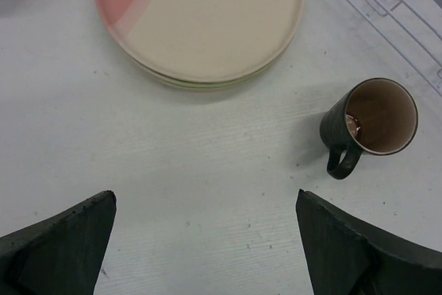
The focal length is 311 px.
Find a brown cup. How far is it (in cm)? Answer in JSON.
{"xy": [374, 116], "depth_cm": 31.5}
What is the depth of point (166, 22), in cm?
29.9
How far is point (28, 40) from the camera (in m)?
0.326
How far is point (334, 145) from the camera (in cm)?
31.1
